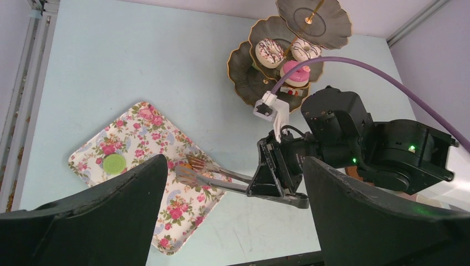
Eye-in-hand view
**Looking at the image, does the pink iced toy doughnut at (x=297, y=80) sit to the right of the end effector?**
yes

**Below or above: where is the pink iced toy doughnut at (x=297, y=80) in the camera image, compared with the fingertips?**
above

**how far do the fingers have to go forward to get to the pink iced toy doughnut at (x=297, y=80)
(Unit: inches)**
13.7

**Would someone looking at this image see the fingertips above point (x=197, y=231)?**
yes

